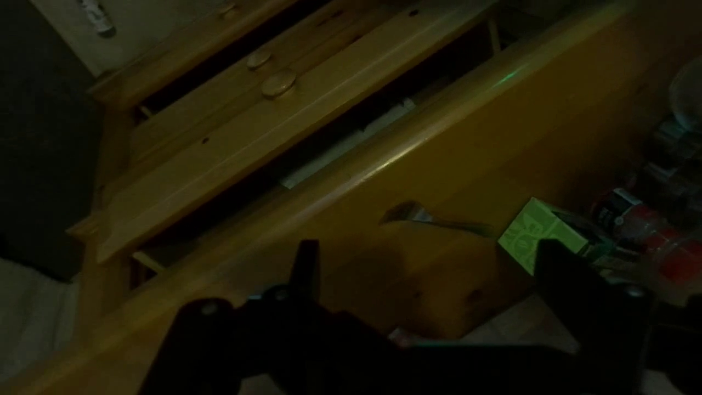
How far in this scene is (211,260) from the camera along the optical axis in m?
0.365

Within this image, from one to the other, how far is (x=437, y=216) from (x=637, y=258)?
0.241 m

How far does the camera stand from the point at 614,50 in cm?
38.6

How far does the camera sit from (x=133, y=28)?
930 mm

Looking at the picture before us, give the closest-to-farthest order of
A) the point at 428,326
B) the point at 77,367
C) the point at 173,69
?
1. the point at 77,367
2. the point at 428,326
3. the point at 173,69

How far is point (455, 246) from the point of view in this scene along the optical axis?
0.467 m

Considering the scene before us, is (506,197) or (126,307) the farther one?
(506,197)

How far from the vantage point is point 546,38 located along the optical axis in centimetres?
37.7

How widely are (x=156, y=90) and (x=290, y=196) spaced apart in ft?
1.763

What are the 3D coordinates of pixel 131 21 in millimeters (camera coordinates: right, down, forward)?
(-505, -409, 920)

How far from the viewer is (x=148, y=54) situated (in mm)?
869

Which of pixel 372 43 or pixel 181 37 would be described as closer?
pixel 372 43

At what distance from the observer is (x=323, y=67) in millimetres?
483

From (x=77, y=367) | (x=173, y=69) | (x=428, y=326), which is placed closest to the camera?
(x=77, y=367)

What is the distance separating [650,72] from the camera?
0.425 meters

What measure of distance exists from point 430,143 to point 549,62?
0.130 m

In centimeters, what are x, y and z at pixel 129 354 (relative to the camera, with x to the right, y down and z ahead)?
(-20.7, 14.4, 37.3)

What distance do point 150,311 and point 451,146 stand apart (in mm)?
311

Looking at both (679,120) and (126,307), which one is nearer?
(126,307)

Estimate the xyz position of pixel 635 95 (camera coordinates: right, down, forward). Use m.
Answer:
(0.308, -0.114, 0.438)

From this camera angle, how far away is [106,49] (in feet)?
3.064

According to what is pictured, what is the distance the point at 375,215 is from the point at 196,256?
6.84 inches

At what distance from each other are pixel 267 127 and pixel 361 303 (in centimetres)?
22.7
